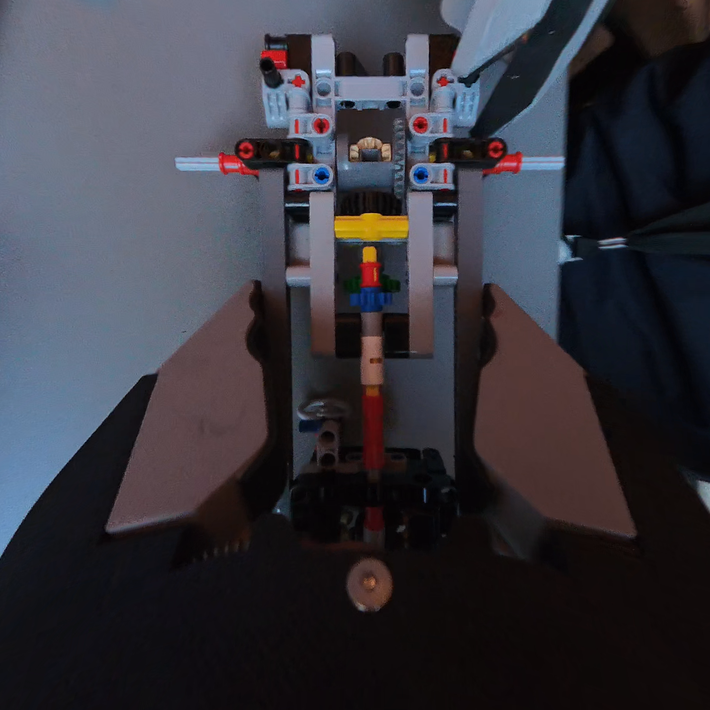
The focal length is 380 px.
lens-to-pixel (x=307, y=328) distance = 17.6 centimetres
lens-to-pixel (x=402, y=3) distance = 18.5 centimetres
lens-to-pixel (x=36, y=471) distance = 13.6 centimetres
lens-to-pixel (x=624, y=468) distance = 6.9 centimetres
